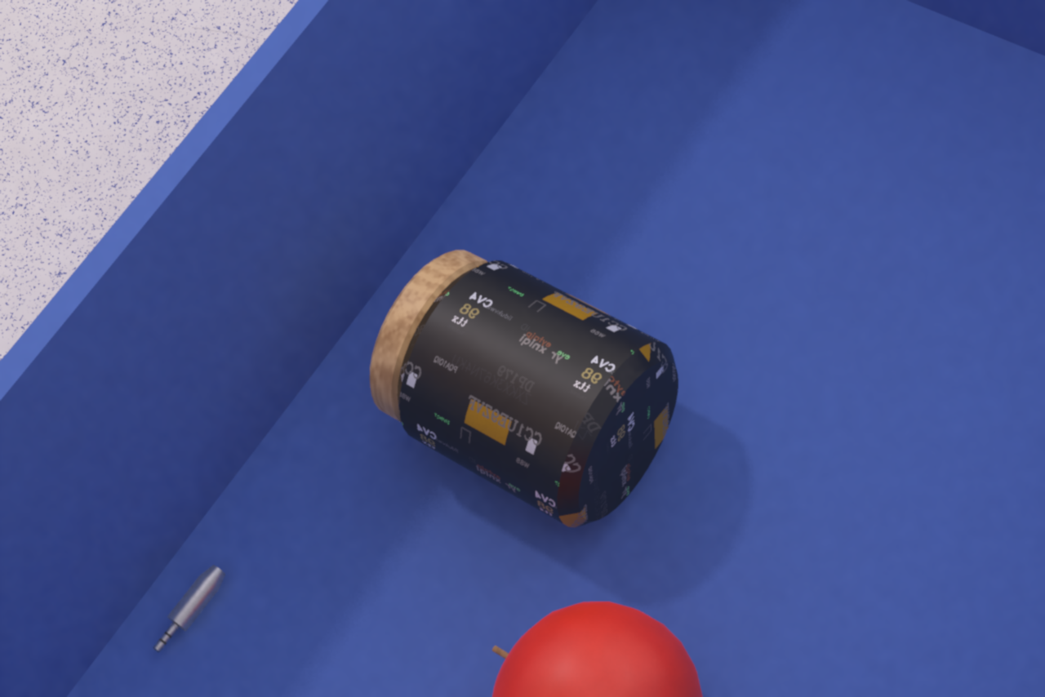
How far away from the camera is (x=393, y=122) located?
83.6cm

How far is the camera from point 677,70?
916 mm

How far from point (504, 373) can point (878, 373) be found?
0.168 meters

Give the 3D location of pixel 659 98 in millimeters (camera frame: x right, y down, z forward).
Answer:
(64, -117, 910)

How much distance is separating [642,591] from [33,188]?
0.376 metres

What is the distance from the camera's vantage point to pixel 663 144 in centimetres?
89.7

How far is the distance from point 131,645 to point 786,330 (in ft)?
1.020

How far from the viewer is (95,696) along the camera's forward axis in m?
0.820

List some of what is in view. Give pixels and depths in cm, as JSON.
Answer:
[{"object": "jar", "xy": [524, 385], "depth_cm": 75.8}]

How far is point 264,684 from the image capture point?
2.652ft

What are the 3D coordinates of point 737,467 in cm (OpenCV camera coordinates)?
(9.0, 5.0, 81.4)

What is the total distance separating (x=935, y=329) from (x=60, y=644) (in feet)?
1.274

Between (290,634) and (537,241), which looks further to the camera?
(537,241)

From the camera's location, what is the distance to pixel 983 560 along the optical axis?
77.6 centimetres

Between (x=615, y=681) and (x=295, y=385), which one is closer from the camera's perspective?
(x=615, y=681)

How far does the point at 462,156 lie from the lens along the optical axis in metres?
0.901

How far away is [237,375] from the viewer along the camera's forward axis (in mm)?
822
